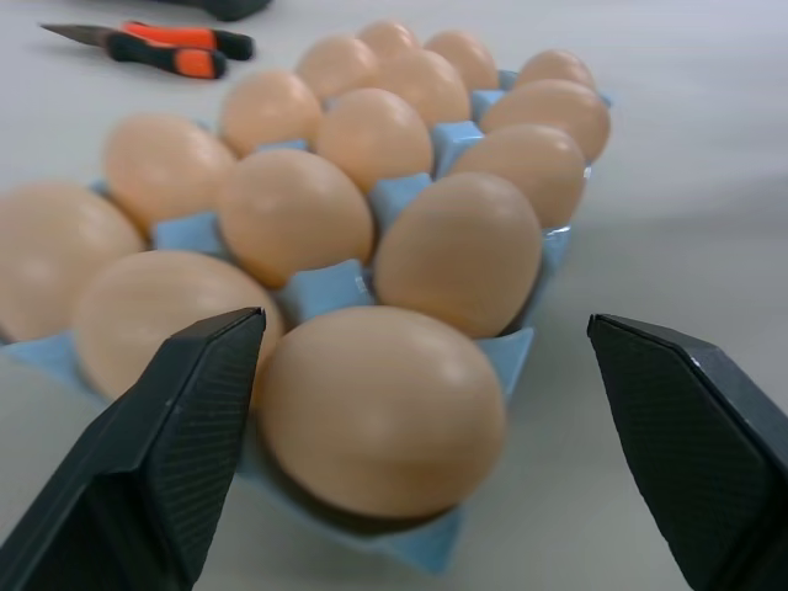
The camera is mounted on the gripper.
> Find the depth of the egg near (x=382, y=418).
Roughly 8.3 cm
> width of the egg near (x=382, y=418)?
Roughly 4.7 cm
